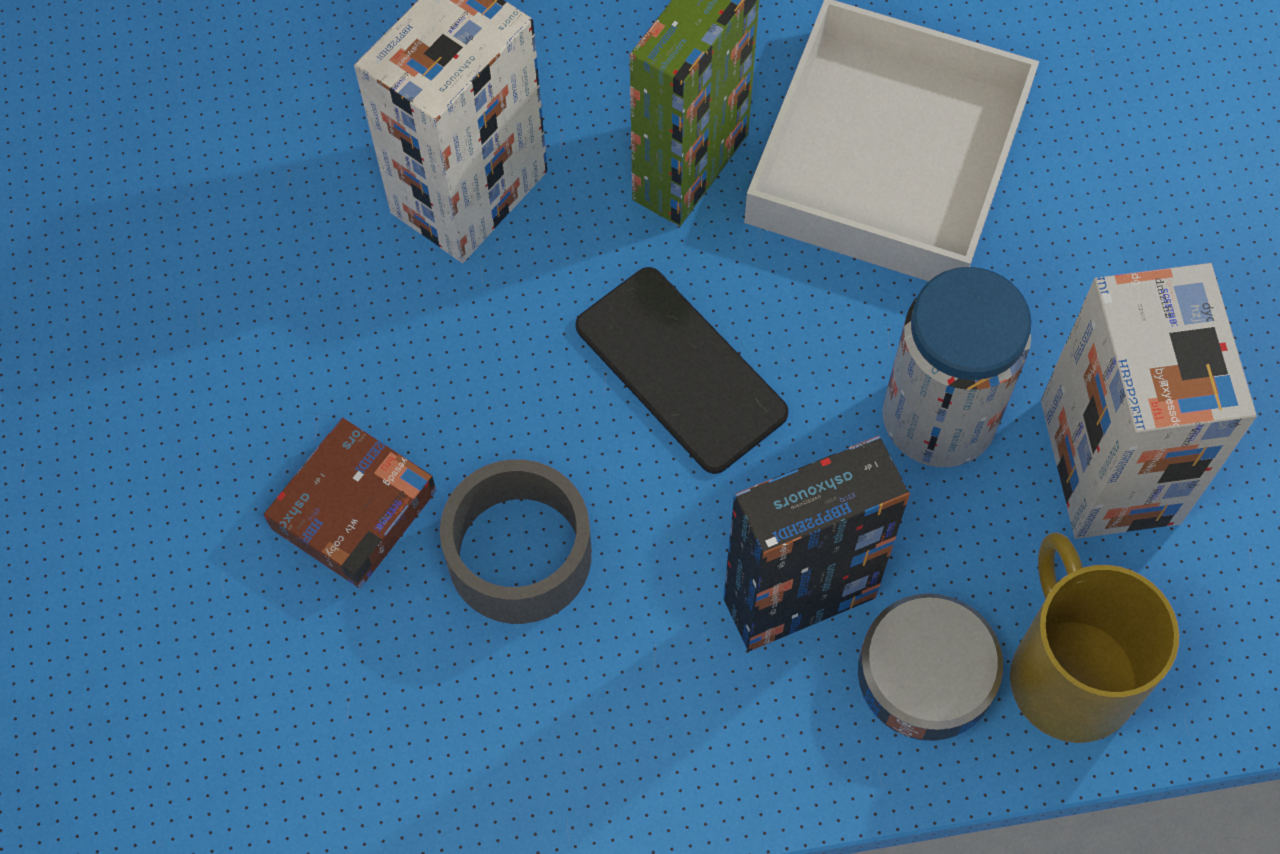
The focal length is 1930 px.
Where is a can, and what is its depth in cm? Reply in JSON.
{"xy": [930, 667], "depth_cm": 115.8}
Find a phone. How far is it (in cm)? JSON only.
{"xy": [682, 370], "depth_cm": 126.8}
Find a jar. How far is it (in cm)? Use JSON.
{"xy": [956, 366], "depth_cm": 111.7}
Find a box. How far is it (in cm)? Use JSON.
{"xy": [812, 542], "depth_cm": 105.3}
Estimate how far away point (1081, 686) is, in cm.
108.4
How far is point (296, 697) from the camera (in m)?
1.189
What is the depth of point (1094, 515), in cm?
119.0
